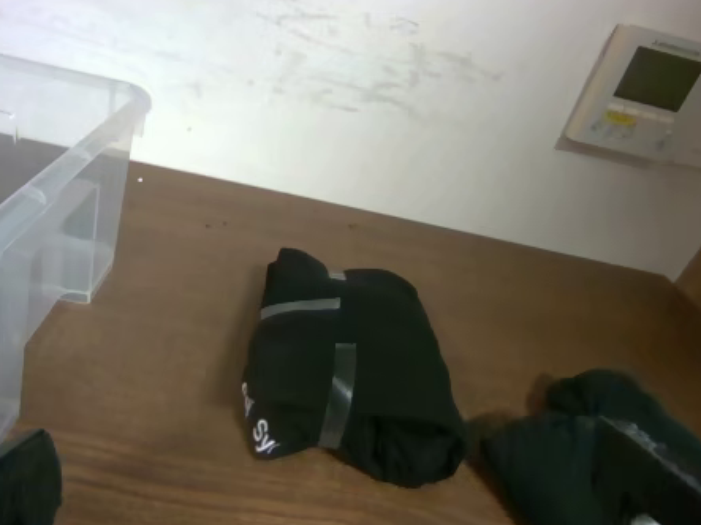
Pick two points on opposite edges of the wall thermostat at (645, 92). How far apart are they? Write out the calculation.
Physical size ≈ 12.6 cm
Edges: (630, 153), (661, 34)
Apparent size = √((661 - 630)² + (153 - 34)²) = 123 px
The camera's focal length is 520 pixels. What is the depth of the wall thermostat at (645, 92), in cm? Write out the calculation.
Depth = focal length · physical size / apparent size = 520 · 12.6 / 123 = 53.3 cm
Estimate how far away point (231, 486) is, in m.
0.272
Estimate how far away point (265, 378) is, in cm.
29.1
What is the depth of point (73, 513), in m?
0.240
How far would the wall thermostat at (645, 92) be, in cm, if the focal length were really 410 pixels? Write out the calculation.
Depth = focal length · physical size / apparent size = 410 · 12.6 / 123 = 42.0 cm
